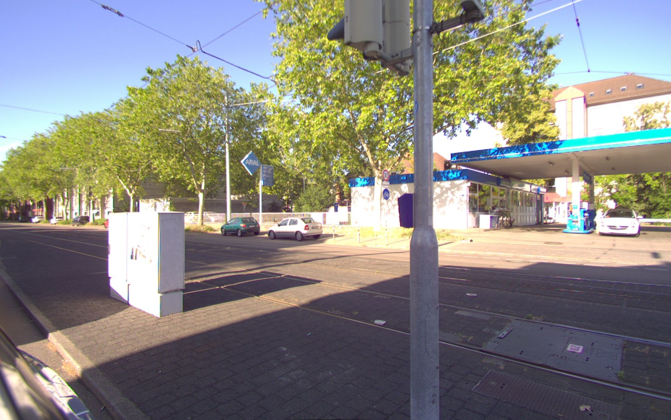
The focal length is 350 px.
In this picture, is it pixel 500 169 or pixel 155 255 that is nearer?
pixel 155 255

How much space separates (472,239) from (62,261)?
17632 mm

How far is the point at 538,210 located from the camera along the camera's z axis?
4177cm

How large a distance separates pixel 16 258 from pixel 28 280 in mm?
6502

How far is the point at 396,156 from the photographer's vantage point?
806 inches

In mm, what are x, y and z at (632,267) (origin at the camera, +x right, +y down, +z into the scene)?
(8222, 1544, 9505)

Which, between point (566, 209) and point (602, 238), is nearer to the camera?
point (602, 238)

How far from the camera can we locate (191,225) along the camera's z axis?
38.7m

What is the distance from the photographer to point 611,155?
20722mm

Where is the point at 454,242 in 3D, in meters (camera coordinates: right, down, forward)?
(6.23, 1.65, 17.50)

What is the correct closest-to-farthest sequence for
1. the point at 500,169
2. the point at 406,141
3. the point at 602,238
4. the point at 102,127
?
the point at 602,238 < the point at 406,141 < the point at 500,169 < the point at 102,127

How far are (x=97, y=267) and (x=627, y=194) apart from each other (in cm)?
5040

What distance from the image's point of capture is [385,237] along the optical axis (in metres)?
20.5

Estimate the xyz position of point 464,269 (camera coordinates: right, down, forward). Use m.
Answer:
(3.28, 1.44, 8.50)

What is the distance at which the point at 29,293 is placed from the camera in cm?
641

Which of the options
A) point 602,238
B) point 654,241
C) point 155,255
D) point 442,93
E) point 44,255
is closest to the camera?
point 442,93

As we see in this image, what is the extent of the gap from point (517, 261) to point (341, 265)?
18.5 feet

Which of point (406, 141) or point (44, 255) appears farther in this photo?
point (406, 141)

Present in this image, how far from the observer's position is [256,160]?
31.1 m

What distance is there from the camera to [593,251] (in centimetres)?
1322

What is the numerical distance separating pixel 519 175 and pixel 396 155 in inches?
667

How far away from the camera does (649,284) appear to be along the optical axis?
6568 mm

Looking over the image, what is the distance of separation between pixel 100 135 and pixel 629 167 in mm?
48461
